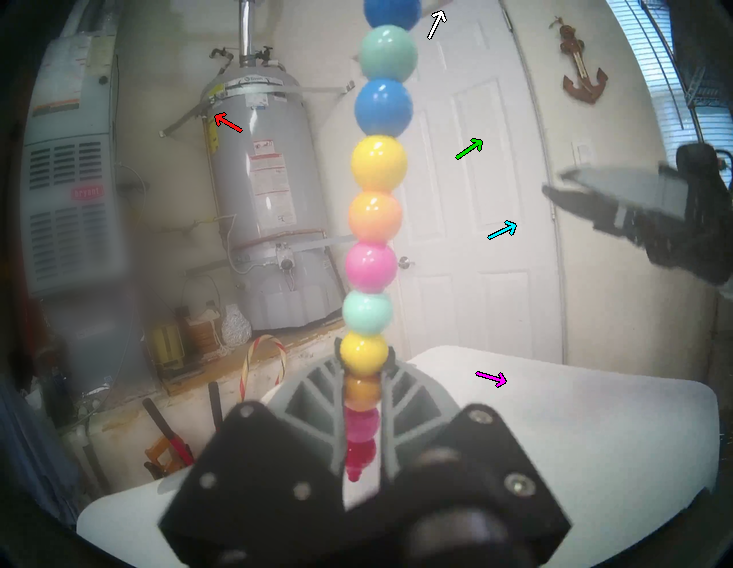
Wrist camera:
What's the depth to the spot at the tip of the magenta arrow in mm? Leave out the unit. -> 400
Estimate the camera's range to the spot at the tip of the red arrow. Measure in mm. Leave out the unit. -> 1345
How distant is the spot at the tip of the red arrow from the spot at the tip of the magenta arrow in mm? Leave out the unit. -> 1720
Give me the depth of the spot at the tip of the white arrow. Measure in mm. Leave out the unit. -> 1053
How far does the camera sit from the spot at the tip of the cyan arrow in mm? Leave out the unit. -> 1101
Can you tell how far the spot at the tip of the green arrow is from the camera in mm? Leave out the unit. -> 1119
